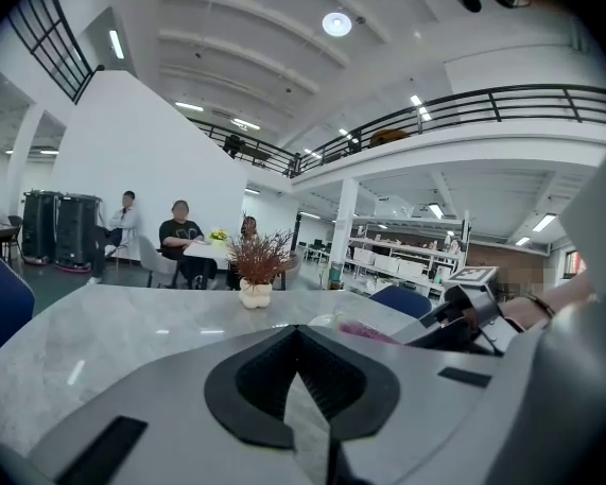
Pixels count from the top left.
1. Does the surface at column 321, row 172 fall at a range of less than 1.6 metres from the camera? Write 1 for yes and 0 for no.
0
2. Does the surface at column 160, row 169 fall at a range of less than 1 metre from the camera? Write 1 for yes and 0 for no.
0
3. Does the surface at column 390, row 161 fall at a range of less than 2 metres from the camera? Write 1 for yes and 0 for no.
0
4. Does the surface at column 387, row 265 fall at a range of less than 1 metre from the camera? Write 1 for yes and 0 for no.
0
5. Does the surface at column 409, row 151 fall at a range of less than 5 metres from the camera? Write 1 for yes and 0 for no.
1
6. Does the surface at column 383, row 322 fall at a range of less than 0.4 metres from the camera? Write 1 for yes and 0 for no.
0
